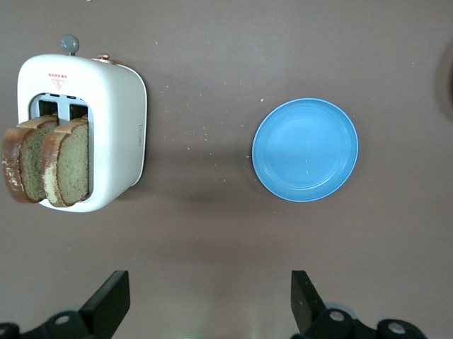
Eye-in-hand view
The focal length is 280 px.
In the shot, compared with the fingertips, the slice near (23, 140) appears higher.
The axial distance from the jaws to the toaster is 0.208 metres.
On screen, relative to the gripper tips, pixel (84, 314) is lower.
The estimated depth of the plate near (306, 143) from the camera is 0.529 metres.
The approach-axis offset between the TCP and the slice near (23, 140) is 0.158 metres.
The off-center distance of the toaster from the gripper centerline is 0.199 metres left.
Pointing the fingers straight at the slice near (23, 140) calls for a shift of 0.228 metres left and 0.086 metres up.
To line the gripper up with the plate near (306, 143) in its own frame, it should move 0.159 metres right and 0.087 metres up.
